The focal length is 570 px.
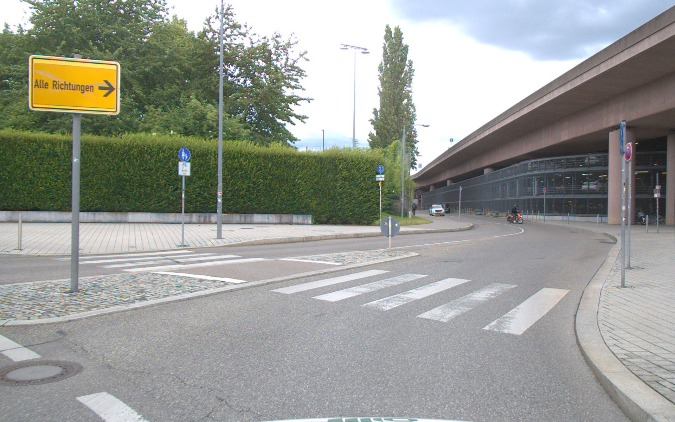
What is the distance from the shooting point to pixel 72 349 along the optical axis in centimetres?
586

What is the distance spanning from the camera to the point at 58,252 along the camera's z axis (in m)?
15.0

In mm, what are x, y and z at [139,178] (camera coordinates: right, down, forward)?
(-9708, -1344, 27065)

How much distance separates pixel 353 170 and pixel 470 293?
21.8 meters

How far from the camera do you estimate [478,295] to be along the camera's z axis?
9675 millimetres

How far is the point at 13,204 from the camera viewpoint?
25.5m

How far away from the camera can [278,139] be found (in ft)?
110

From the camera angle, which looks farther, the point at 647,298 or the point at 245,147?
the point at 245,147

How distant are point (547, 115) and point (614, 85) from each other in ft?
47.4

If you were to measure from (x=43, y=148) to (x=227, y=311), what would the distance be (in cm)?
2187

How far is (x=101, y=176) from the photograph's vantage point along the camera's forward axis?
26572 millimetres

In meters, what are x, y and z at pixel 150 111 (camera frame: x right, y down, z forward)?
(-10.34, -4.94, 30.53)

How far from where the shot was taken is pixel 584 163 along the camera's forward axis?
2243 inches

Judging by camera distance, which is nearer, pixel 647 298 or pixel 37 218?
pixel 647 298

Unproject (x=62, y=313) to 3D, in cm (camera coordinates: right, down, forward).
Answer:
(-369, 133, 745)

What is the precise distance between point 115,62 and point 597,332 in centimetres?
796

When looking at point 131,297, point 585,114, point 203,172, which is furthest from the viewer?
point 585,114

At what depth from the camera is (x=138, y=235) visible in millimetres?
20718

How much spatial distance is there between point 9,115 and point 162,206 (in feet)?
32.4

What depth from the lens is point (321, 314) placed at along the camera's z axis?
7.81 metres

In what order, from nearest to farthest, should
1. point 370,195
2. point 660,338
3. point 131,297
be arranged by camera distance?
1. point 660,338
2. point 131,297
3. point 370,195

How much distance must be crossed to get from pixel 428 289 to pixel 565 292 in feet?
7.82

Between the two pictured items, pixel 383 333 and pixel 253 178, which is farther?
pixel 253 178
